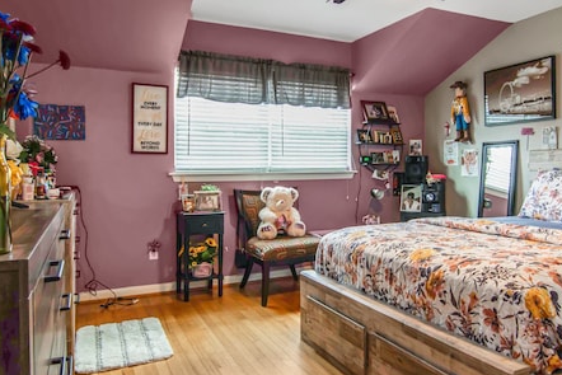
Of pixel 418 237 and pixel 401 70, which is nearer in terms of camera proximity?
pixel 418 237

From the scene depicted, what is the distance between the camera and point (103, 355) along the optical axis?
9.58 feet

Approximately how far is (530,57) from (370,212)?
227 cm

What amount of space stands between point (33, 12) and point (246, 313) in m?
2.67

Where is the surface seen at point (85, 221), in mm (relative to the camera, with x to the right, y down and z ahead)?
(-1641, 293, 4053)

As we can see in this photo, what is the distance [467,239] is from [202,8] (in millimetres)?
2982

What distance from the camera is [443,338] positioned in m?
1.80

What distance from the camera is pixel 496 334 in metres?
1.63

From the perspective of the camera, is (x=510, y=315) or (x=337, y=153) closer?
(x=510, y=315)

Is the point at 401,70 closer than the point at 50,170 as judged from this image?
No

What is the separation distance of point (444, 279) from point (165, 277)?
9.98 ft

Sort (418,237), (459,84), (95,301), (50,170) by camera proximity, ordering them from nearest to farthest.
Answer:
(418,237) → (50,170) → (95,301) → (459,84)

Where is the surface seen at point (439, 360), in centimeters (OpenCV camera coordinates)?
(65, 71, 181)

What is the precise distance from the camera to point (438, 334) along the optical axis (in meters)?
1.84

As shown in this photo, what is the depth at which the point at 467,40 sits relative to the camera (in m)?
4.46

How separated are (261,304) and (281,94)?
6.84 feet

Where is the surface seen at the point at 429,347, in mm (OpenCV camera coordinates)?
(624, 673, 1860)

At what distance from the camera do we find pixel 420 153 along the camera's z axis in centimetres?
529

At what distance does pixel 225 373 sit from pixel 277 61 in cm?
310

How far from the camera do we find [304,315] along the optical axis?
116 inches

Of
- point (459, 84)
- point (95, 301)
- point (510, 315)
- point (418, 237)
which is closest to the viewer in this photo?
point (510, 315)

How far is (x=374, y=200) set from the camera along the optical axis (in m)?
5.19

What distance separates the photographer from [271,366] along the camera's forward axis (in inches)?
106
